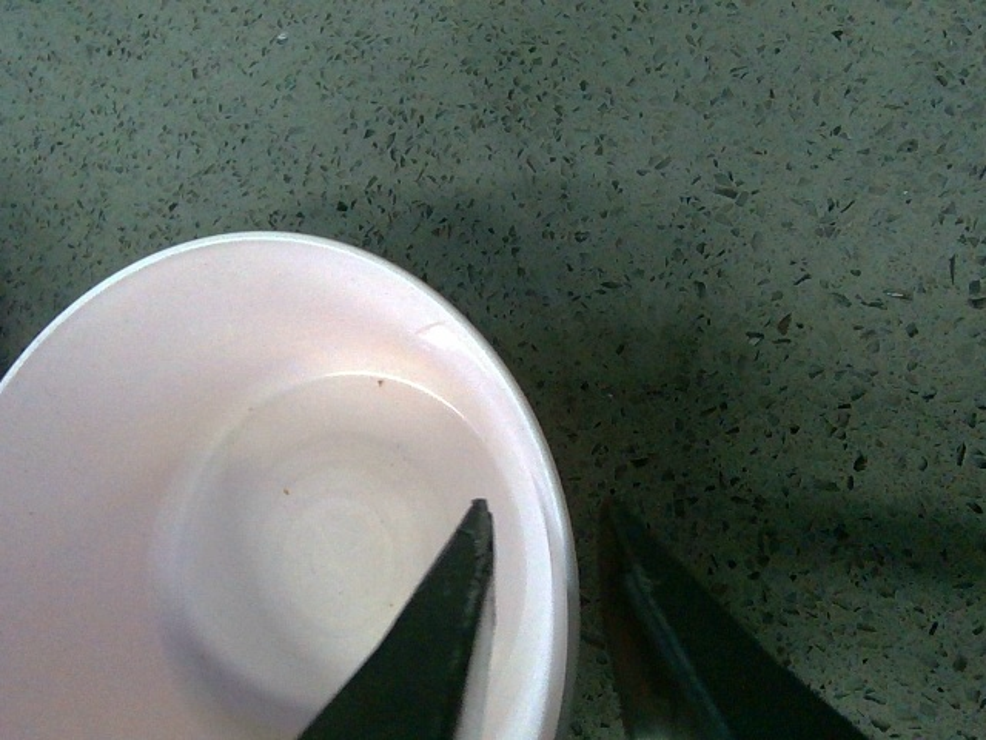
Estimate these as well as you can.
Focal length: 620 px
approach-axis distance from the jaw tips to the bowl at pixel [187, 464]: 1.4 in
